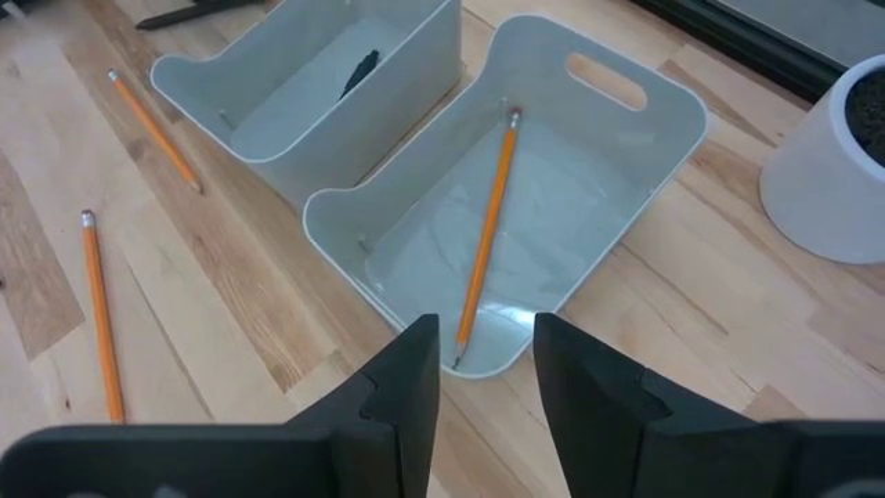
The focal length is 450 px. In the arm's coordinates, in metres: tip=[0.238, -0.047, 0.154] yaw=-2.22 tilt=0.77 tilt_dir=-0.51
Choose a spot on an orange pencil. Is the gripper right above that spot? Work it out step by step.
Orange pencil: pixel (87, 219)
Where the gripper would land: (498, 395)
Gap right in the picture ≈ -0.320 m
Gap up in the picture ≈ 0.135 m
Picture right, in the arm's axes = (cos(yaw), sin(yaw)) = (cos(-2.22), sin(-2.22)) = (-0.605, -0.797)
Picture up, in the arm's axes = (-sin(yaw), cos(yaw)) = (0.797, -0.605)
Move = gap right × picture right + gap up × picture up = -0.320 × (-0.605, -0.797) + 0.135 × (0.797, -0.605) = (0.301, 0.173) m
Target = tip + move = (0.238, -0.047) + (0.301, 0.173) = (0.539, 0.126) m
Distance to move = √(0.301² + 0.173²) = 0.347 m
Lined up (within 0.02 m)? 0.347 ≥ 0.02, so no
